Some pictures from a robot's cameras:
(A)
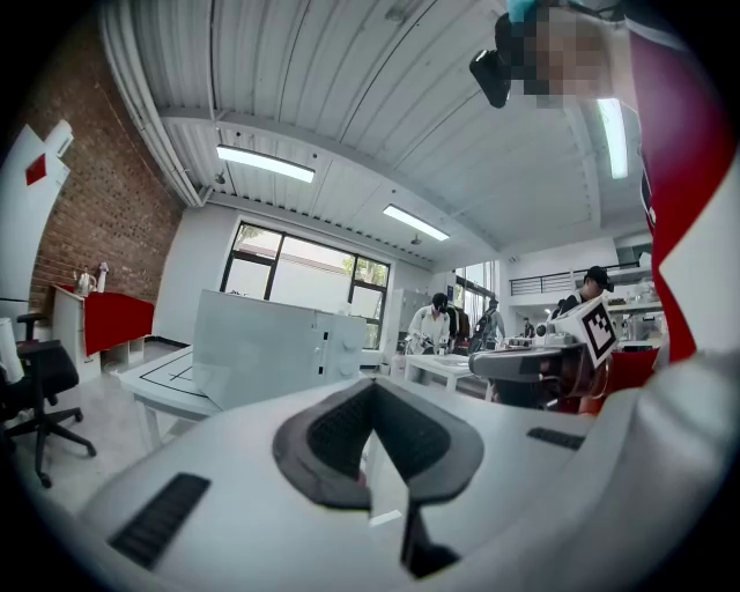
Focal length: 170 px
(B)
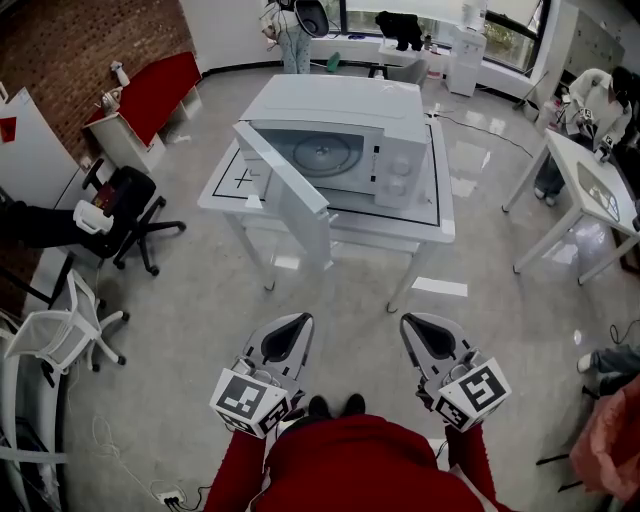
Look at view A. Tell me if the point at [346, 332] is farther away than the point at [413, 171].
No

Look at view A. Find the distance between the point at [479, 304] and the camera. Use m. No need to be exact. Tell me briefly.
5.5m from the camera.

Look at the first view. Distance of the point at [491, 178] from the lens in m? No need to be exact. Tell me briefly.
Somewhere near 1.7m.

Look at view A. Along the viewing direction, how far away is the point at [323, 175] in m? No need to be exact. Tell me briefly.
Depth: 2.1m.

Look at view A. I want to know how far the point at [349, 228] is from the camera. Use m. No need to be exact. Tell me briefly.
Approximately 3.6m.

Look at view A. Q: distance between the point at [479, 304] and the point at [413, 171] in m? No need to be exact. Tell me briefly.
Best guess: 5.2m.

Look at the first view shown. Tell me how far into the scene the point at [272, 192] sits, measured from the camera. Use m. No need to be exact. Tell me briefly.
Approximately 2.5m.

